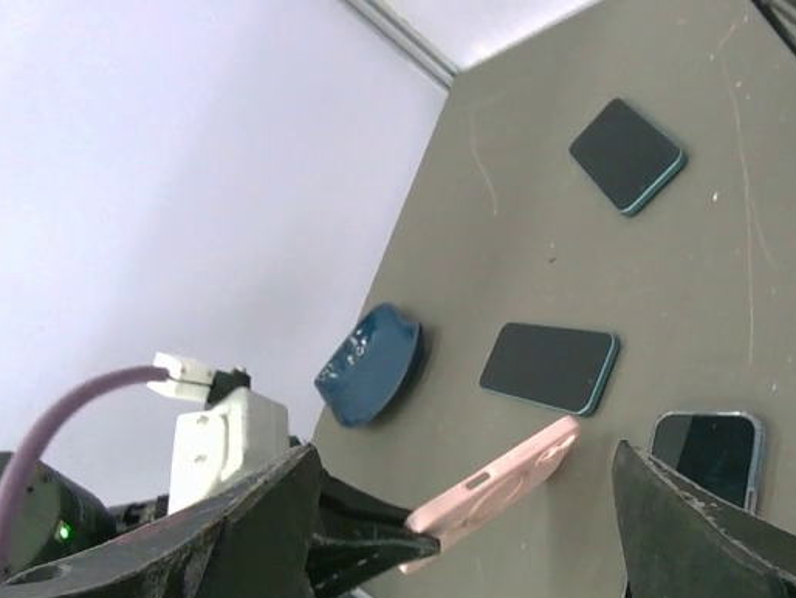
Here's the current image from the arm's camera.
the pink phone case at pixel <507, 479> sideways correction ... 2.1 centimetres right
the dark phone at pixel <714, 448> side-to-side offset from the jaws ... 15.0 centimetres right
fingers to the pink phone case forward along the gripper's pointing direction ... 12.7 centimetres
